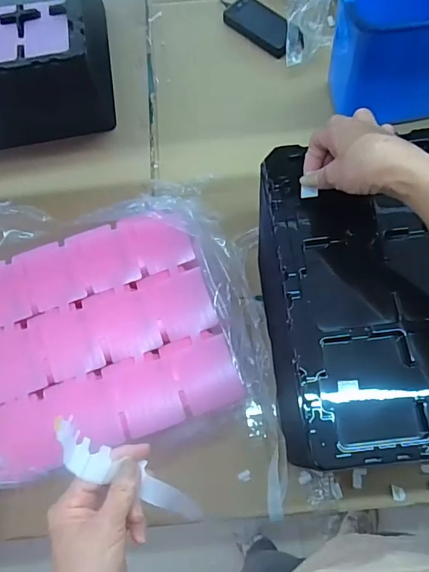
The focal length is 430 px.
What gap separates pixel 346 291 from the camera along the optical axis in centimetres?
51.2

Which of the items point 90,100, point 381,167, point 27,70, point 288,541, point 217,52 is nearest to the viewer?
point 381,167

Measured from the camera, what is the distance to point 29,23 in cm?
72.6

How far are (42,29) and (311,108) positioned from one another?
487mm

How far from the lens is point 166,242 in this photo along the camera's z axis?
0.633 meters

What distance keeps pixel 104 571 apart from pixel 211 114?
747 millimetres

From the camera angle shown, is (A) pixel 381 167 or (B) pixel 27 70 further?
(B) pixel 27 70

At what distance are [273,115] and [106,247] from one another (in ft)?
1.425

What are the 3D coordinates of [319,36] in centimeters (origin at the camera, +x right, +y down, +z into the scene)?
(21.6, -50.9, 89.3)

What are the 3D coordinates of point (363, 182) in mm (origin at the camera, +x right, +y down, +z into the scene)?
(129, -89, 375)

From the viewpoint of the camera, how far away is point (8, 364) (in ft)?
1.957

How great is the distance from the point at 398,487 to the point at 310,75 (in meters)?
0.741

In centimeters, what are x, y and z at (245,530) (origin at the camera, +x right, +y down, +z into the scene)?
(8.3, 66.1, 115.7)

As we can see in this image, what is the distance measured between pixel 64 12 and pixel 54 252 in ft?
1.340

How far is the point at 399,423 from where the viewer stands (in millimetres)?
382

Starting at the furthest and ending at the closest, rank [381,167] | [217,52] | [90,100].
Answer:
[217,52]
[90,100]
[381,167]

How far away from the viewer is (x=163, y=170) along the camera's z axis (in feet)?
2.675

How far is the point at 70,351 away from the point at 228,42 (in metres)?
0.675

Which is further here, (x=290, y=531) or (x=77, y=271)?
(x=290, y=531)

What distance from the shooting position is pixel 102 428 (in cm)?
55.5

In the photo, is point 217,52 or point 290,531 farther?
point 290,531

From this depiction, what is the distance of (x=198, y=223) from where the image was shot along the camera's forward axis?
0.658 meters

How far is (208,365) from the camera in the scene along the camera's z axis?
0.567 m
